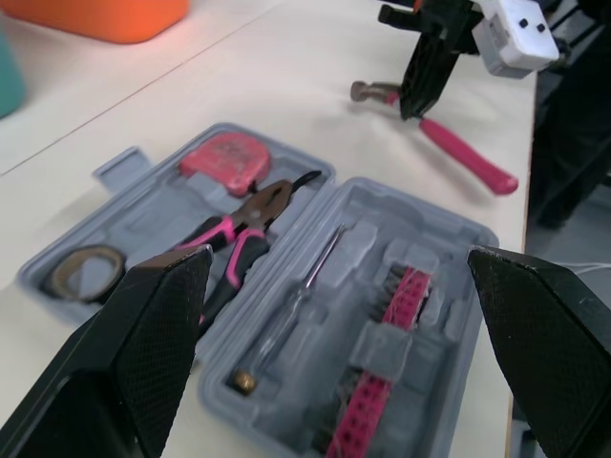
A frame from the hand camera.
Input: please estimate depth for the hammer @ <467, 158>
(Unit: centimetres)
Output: 32.6
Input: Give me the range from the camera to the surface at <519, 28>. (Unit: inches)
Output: 9.6
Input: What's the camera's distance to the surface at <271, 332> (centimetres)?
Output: 21.4
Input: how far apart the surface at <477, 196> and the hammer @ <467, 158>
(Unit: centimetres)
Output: 3.4
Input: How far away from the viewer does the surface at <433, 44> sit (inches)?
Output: 11.7
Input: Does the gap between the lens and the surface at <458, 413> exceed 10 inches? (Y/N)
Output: N
